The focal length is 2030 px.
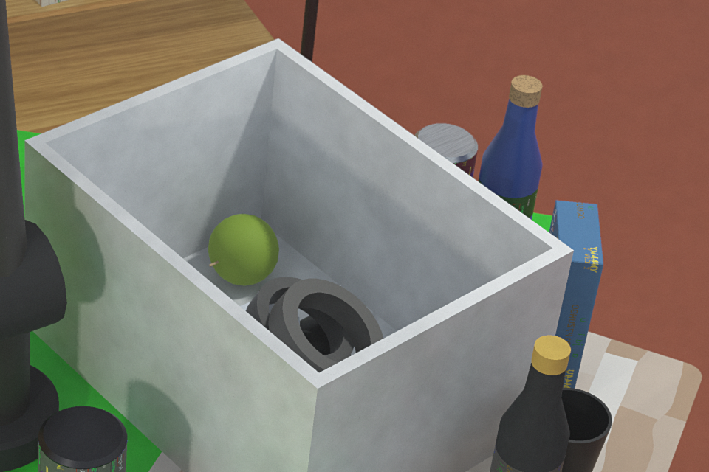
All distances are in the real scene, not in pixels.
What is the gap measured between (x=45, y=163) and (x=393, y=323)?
0.398 meters

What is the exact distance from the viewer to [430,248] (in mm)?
1913

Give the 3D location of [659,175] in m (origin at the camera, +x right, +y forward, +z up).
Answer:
(0.530, 3.526, 0.106)

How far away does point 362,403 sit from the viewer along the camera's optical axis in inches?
65.75

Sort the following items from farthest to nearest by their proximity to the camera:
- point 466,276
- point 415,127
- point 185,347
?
point 415,127 → point 466,276 → point 185,347

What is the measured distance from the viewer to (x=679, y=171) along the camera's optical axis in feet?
11.615

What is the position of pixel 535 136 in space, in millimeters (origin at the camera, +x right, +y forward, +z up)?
(177, 1990, 97)

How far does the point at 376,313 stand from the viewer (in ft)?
6.623

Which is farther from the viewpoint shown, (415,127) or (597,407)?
(415,127)

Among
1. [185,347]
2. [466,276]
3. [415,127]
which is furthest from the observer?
[415,127]

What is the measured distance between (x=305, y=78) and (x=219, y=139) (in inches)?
4.23

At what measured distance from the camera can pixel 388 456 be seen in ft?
5.733

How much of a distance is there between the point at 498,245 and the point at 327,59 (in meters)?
1.905

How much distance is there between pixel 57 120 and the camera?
2.820 meters

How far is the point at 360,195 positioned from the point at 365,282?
9.7 cm

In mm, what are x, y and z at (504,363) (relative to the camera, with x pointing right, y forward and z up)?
(133, 1804, -113)

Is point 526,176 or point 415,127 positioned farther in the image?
point 415,127

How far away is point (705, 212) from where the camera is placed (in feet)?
11.339

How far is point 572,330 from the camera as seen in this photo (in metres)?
1.883

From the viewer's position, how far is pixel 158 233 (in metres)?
2.007

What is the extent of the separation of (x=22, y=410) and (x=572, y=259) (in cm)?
51.1

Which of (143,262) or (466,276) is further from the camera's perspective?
(466,276)

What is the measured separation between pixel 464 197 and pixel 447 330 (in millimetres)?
186
